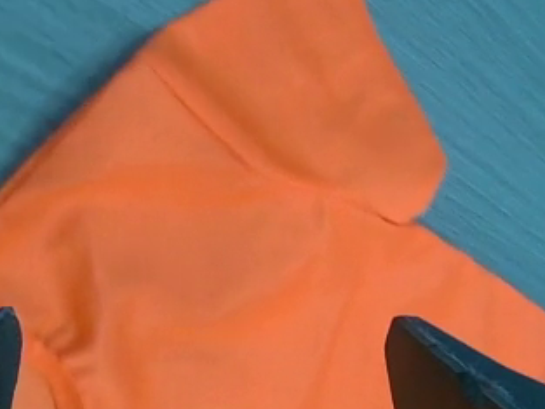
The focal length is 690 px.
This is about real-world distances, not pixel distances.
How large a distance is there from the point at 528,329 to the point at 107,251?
0.33 metres

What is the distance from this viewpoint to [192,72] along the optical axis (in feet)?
1.01

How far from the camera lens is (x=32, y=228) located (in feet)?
0.89

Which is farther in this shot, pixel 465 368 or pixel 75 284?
pixel 75 284

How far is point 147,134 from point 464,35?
0.23 m

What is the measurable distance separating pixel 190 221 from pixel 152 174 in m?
0.03

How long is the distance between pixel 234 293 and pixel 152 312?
4.6 centimetres

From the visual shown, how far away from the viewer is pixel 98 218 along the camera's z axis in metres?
0.29

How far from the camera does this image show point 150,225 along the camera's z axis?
0.31 m

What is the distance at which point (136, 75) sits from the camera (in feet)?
0.95

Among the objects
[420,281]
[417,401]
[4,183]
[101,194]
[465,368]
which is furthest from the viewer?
[420,281]

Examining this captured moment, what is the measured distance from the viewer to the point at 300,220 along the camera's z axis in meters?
0.36

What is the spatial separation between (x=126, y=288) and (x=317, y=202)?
0.11m

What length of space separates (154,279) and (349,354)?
135 mm

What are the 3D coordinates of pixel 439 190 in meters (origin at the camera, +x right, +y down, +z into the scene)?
(0.102, -0.008, 0.427)

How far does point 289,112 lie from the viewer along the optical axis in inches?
13.53

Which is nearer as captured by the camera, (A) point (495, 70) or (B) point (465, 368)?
(B) point (465, 368)

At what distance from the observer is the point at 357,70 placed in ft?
1.21

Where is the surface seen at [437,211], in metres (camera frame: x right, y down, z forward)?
(0.101, 0.005, 0.427)

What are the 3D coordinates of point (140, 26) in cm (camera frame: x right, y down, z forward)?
(-5.8, -7.7, 29.9)

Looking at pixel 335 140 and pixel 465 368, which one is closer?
pixel 465 368

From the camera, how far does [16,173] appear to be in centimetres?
26.9

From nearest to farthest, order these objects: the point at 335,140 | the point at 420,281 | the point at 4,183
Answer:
the point at 4,183, the point at 335,140, the point at 420,281
